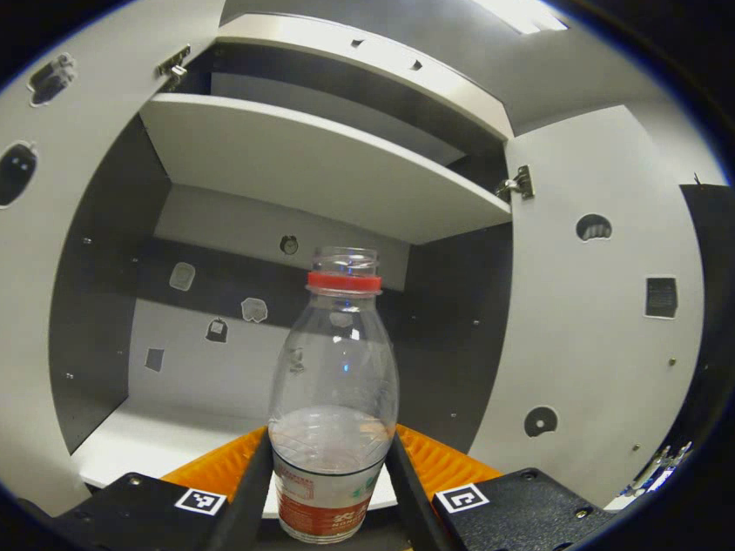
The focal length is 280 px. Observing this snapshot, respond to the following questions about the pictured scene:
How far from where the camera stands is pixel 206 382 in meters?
0.377

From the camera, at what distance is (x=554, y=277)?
272 mm

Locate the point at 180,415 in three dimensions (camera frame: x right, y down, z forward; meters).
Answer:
(-0.304, 0.264, 0.329)

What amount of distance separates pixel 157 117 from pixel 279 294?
14.17 inches

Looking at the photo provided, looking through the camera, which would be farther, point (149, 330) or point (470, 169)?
point (470, 169)

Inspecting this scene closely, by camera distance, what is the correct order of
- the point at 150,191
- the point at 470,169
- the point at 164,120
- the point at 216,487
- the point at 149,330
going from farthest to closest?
the point at 470,169, the point at 149,330, the point at 150,191, the point at 164,120, the point at 216,487

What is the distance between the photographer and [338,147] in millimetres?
288

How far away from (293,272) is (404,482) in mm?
414

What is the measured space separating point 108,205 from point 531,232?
493 mm

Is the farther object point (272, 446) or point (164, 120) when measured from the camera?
point (164, 120)

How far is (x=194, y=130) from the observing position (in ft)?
0.806

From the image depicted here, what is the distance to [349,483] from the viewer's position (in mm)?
87

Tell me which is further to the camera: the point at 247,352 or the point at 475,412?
the point at 247,352

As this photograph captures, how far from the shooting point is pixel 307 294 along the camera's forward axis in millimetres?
460

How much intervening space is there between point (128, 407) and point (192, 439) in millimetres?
136

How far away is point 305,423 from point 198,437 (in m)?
0.347

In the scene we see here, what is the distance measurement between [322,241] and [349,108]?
27.1cm

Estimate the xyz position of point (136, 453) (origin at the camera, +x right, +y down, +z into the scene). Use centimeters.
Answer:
(-25.9, 23.3, 16.8)

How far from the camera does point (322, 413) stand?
93 mm

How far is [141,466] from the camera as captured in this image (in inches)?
5.96

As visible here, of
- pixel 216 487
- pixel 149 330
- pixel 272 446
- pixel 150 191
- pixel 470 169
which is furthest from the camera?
pixel 470 169

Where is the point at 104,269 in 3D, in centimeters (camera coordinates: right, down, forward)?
(-29.0, -1.5, 20.6)

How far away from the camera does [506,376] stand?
11.33 inches
